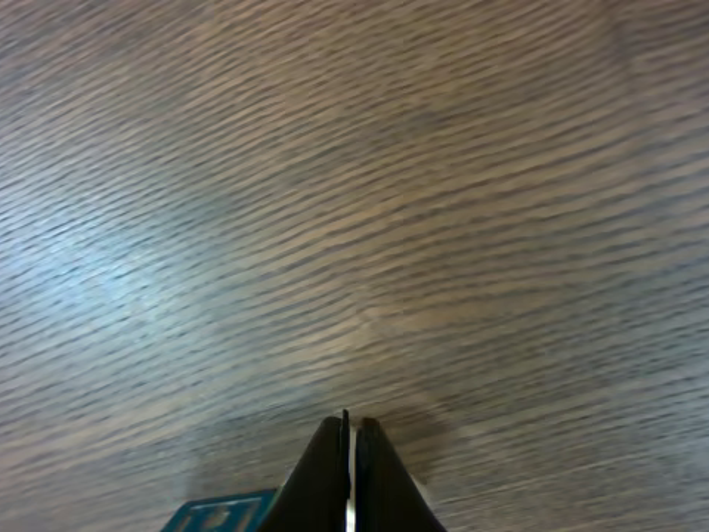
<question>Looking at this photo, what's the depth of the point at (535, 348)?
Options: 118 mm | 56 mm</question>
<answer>118 mm</answer>
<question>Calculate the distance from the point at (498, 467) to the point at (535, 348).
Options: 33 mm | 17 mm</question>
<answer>33 mm</answer>
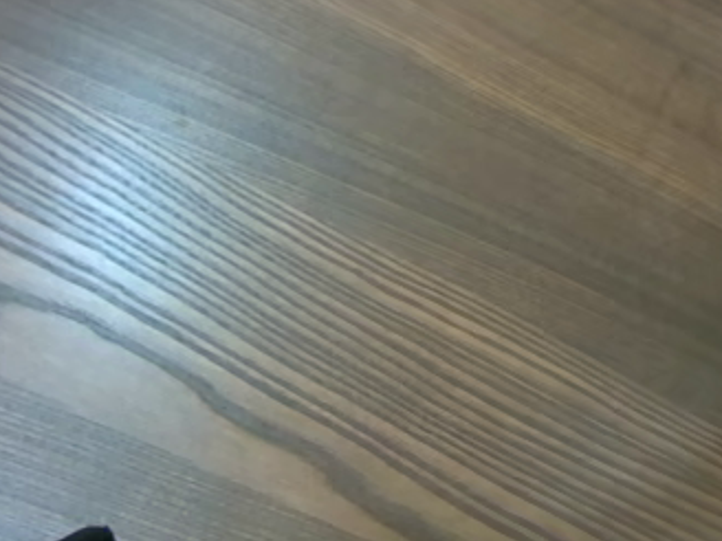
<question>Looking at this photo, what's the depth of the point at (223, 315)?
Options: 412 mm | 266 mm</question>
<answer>412 mm</answer>
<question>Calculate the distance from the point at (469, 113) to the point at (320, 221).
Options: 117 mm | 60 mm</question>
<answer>117 mm</answer>
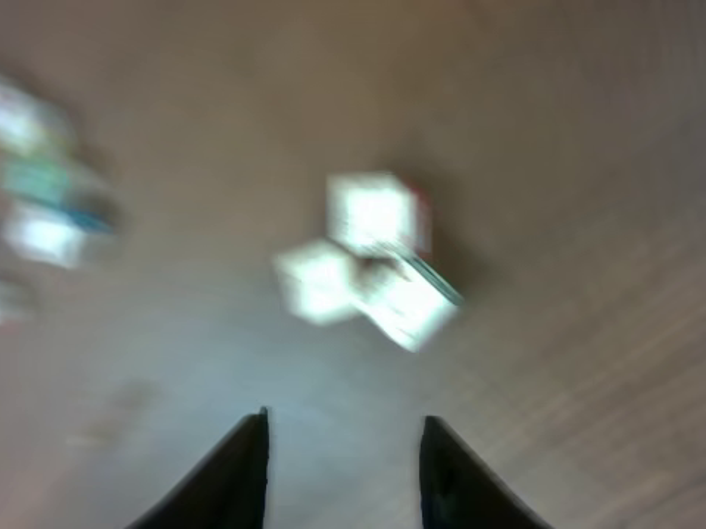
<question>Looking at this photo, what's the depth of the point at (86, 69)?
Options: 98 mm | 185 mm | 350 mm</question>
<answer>350 mm</answer>
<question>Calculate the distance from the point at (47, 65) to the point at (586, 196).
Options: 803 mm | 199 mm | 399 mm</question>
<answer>399 mm</answer>
